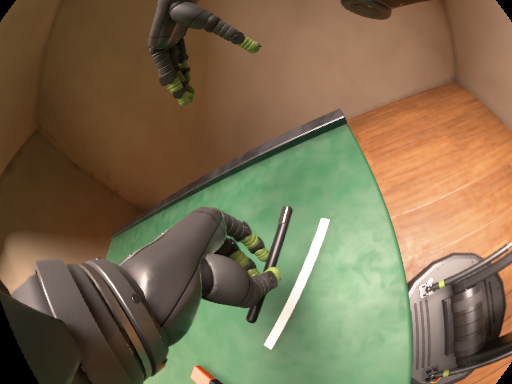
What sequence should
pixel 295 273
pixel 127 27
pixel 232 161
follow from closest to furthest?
pixel 295 273, pixel 232 161, pixel 127 27

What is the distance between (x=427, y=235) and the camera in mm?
626

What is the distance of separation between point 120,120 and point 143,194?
1.314m

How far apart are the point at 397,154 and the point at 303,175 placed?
1045 mm

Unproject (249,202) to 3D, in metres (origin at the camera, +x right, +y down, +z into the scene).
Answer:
(-0.014, 0.023, 0.408)

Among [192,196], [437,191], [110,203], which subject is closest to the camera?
[192,196]

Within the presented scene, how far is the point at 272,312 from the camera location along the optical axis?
0.786 feet

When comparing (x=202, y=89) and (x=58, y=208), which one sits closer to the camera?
(x=202, y=89)

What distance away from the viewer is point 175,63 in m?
0.202

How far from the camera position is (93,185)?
2.144m

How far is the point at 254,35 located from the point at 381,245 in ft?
4.370

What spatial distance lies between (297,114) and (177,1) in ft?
4.706

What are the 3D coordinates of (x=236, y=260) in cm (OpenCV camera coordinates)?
(-2.0, 6.9, 17.8)

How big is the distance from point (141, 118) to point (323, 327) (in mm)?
1936

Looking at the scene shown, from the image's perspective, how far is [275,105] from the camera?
1358mm

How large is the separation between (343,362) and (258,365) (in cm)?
12.8

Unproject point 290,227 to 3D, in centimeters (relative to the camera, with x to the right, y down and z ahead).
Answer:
(5.9, 6.1, 31.0)

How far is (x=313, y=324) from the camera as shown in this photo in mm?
196

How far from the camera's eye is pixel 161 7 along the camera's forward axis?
4.27 inches

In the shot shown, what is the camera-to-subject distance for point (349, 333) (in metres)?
0.162

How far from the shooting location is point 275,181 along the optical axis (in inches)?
15.55

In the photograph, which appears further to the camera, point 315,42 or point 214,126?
point 214,126

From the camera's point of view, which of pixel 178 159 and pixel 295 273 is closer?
pixel 295 273
